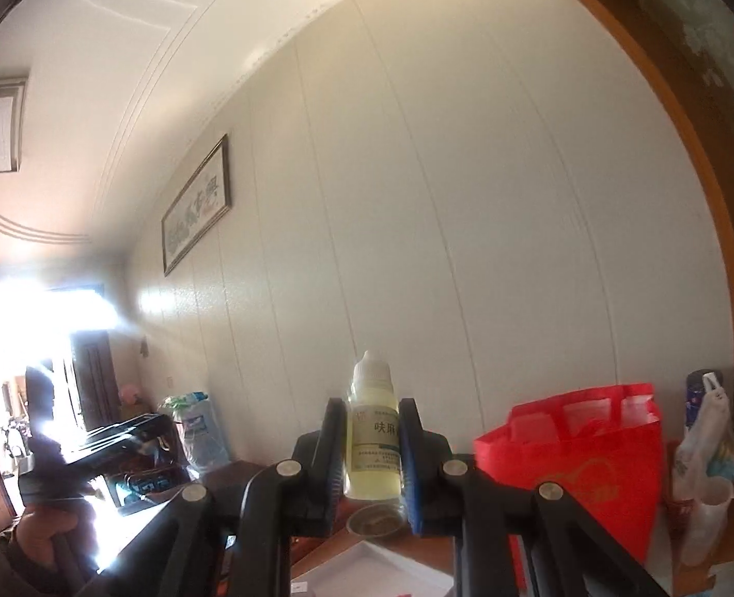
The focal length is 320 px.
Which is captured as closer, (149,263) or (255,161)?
(255,161)

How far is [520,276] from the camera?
29.16 inches

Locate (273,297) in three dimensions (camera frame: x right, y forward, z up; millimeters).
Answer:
(-393, 1304, 5)

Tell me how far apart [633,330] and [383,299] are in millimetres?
728

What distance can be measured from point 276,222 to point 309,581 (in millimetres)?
1245

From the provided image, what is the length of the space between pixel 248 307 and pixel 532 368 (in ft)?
3.97

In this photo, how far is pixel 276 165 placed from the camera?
50.66 inches

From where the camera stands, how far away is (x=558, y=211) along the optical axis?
67.4 centimetres

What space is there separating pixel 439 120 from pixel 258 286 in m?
1.00

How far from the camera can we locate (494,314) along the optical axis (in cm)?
78.5

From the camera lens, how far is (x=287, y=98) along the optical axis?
1.25m

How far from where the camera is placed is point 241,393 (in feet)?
4.96

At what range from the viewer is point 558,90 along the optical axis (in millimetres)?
626

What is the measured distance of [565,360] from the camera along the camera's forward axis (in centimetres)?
67.2

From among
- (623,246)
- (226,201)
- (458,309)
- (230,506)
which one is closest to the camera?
(230,506)

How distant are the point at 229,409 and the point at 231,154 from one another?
1428mm

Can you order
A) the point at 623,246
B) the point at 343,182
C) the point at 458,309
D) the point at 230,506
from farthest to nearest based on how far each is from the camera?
the point at 343,182
the point at 458,309
the point at 623,246
the point at 230,506

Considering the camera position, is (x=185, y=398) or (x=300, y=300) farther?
(x=185, y=398)

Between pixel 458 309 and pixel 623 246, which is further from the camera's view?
pixel 458 309

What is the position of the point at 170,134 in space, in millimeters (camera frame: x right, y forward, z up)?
(-1427, 1776, 1225)

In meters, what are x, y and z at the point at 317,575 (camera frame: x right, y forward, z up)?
(-0.099, 0.439, -0.533)

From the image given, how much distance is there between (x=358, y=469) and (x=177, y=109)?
2.39 metres

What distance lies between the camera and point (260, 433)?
1439mm
